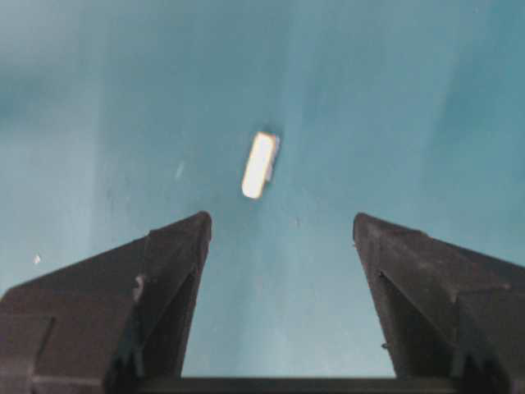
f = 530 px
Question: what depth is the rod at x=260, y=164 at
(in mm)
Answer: Approx. 208 millimeters.

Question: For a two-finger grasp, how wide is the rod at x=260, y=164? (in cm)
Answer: Approx. 1.2 centimeters.

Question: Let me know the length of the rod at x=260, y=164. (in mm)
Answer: Approx. 27 millimeters.

